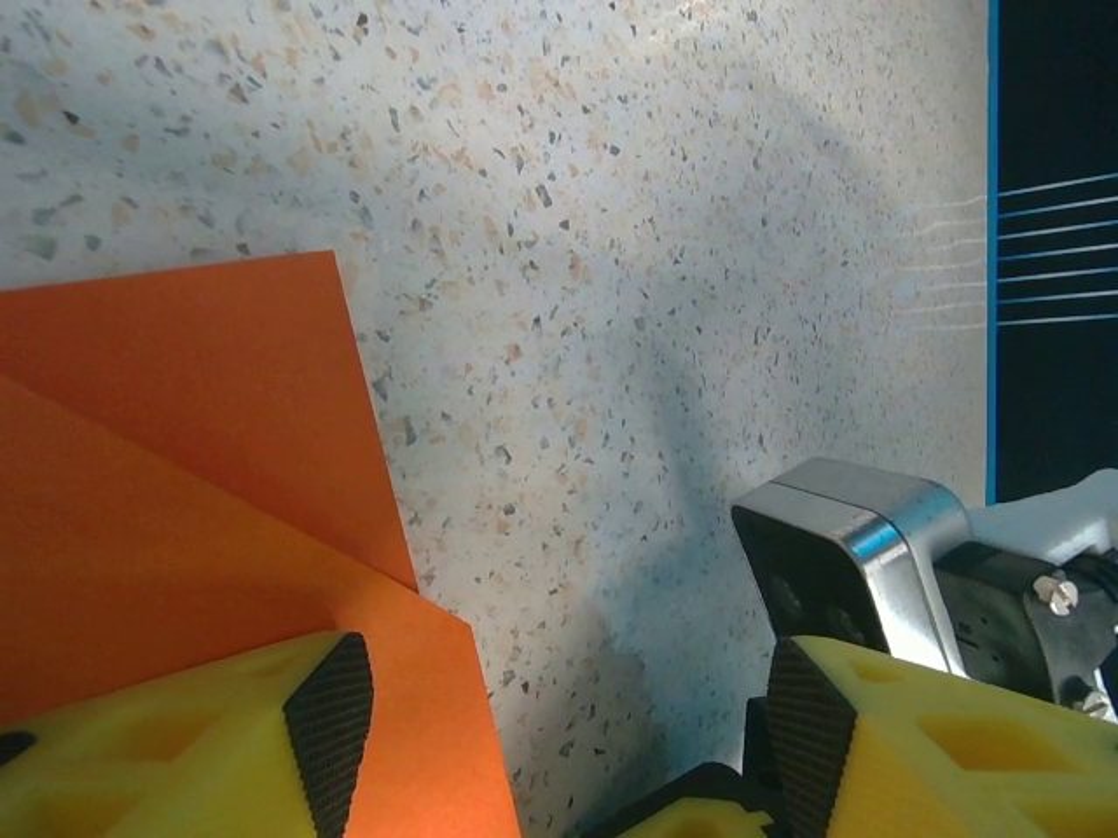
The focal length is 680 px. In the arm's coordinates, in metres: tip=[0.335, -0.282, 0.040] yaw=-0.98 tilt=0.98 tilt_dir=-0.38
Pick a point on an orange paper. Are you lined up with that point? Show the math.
Orange paper: at (194, 507)
Going straight down, the gripper lands at: (452, 634)
Gap right in the picture ~ -0.039 m
Gap up in the picture ~ 0.024 m
Picture right, in the arm's axes = (cos(yaw), sin(yaw)) = (cos(-0.98), sin(-0.98)) = (0.557, -0.830)
Picture up, in the arm's axes = (-sin(yaw), cos(yaw)) = (0.830, 0.557)
Move = gap right * picture right + gap up * picture up = -0.039 * (0.557, -0.830) + 0.024 * (0.830, 0.557) = (-0.002, 0.046) m
New position = tip + move = (0.335, -0.282) + (-0.002, 0.046) = (0.333, -0.236) m
Distance to move = sqrt((-0.002)**2 + 0.046**2) = 0.046 m
Lined up (within 0.02 m)? 0.046 >= 0.02, so no
